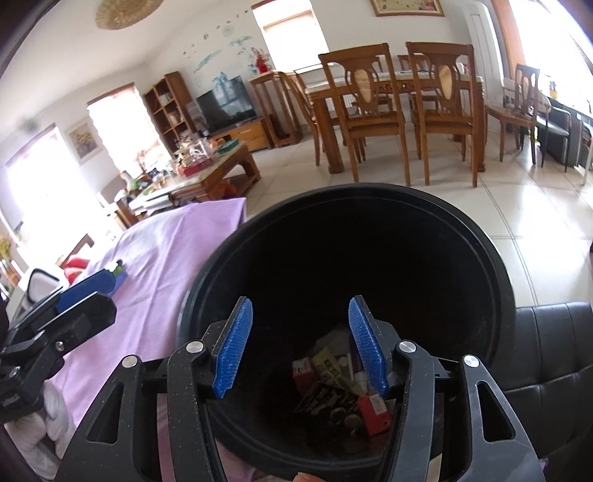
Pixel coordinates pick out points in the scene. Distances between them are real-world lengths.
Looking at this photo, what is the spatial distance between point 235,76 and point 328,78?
2.669m

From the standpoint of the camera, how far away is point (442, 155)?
5.471 ft

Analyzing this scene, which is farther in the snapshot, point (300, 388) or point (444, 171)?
point (444, 171)

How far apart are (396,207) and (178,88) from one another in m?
4.441

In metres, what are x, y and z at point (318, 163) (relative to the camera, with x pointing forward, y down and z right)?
(2.160, -0.839, 0.211)

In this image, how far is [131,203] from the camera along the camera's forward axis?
2142 millimetres

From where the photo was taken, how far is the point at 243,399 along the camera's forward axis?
191 mm

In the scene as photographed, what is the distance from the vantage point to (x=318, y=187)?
1848 millimetres

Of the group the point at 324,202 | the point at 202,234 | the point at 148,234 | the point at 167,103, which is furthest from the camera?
the point at 167,103

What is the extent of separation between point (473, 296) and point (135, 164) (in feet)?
14.540

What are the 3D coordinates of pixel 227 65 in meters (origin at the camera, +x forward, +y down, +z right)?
(2.685, -2.939, -1.128)

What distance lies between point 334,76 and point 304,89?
3.836 feet

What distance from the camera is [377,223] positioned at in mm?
248

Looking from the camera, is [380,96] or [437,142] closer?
[380,96]

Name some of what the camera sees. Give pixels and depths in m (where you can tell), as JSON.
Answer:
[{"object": "bin", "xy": [371, 191], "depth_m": 0.238}, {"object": "black leather seat", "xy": [549, 352]}, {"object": "red box", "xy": [374, 412], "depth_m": 0.209}]

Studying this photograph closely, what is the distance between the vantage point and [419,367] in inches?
2.38

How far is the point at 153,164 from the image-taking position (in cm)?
333.6

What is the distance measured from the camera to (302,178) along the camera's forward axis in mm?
2065
